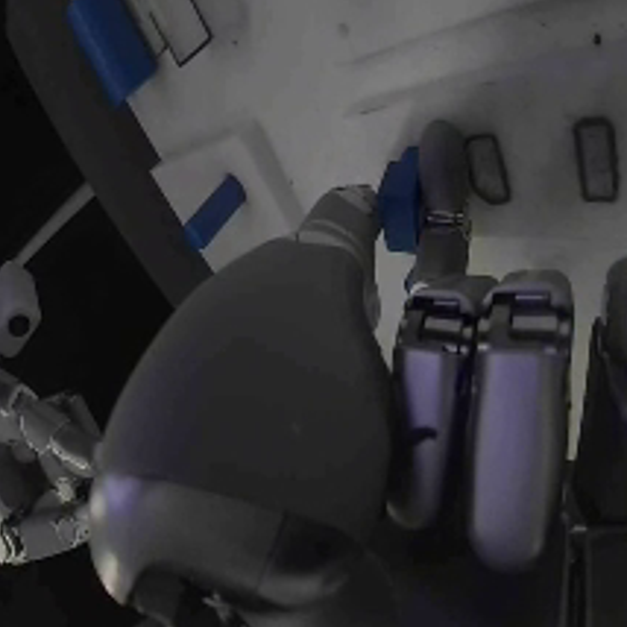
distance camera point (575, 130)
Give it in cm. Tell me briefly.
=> The estimated depth of point (575, 130) from the camera is 9.4 centimetres.
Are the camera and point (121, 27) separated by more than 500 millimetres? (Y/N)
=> N
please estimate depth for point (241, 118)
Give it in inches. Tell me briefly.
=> The distance from the camera to point (241, 118) is 8.3 inches.
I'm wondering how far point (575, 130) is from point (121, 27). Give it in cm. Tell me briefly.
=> Measured point to point, point (121, 27) and point (575, 130) are 24.1 centimetres apart.
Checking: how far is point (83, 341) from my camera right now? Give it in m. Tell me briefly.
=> The distance between the lens and point (83, 341) is 1.295 metres.
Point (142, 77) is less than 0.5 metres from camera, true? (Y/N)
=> Y
